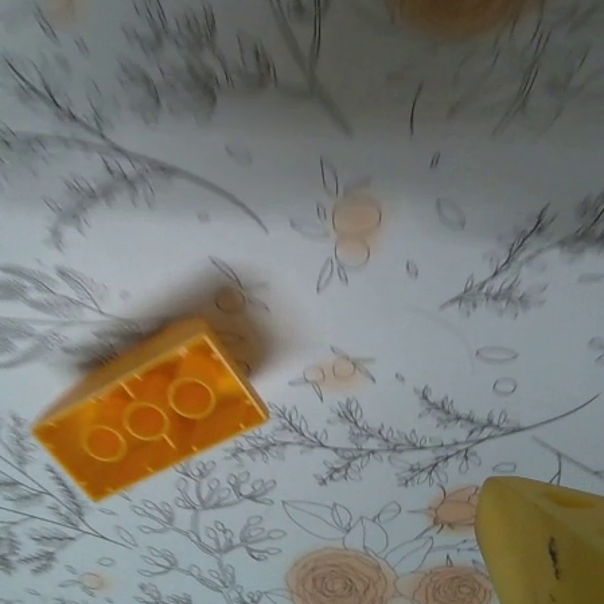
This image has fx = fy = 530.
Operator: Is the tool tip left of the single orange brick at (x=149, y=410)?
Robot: No
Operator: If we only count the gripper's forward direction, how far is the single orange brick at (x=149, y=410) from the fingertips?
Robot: 5.2 centimeters ahead.
